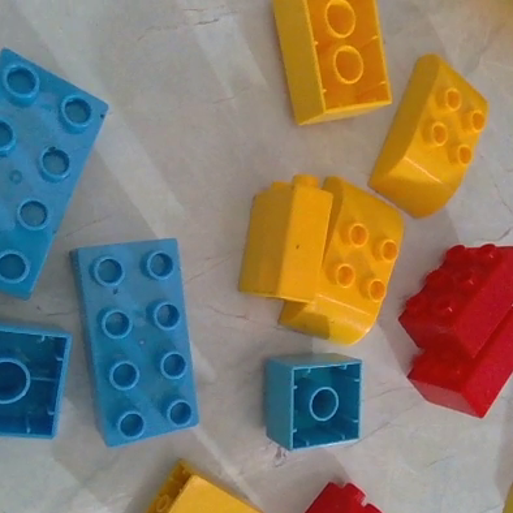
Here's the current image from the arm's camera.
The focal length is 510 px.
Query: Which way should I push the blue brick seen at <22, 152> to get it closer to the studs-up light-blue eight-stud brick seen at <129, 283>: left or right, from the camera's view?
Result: right
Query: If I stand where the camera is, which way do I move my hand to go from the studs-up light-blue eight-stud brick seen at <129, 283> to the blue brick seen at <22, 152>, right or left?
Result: left
